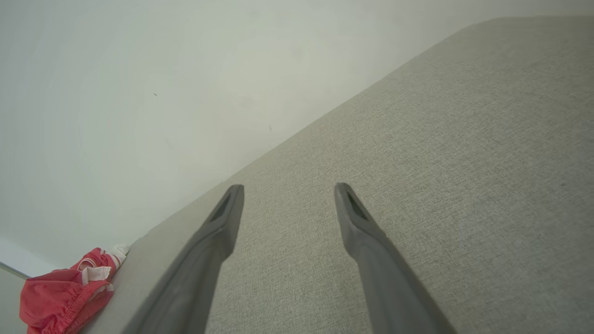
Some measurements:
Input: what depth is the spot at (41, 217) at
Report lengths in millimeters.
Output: Estimated at 818 millimeters.
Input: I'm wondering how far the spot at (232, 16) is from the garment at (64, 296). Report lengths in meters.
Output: It comes to 0.634 meters.
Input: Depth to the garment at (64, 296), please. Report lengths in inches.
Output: Estimated at 14.4 inches.
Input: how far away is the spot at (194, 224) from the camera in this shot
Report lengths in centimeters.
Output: 41.4 centimeters from the camera.
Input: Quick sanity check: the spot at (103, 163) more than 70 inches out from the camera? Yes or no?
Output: No
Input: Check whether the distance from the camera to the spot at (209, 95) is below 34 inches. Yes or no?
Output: Yes
